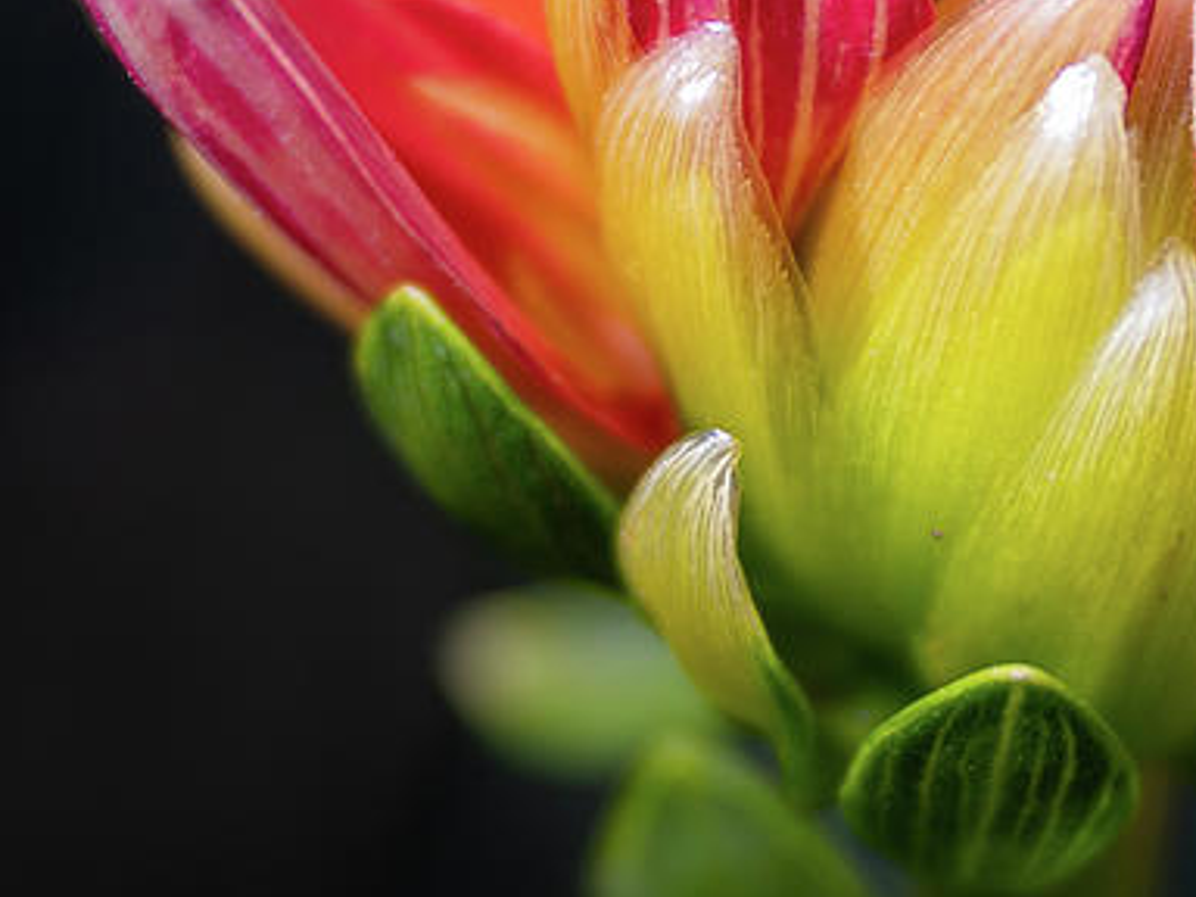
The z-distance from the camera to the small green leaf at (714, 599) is 135 mm.
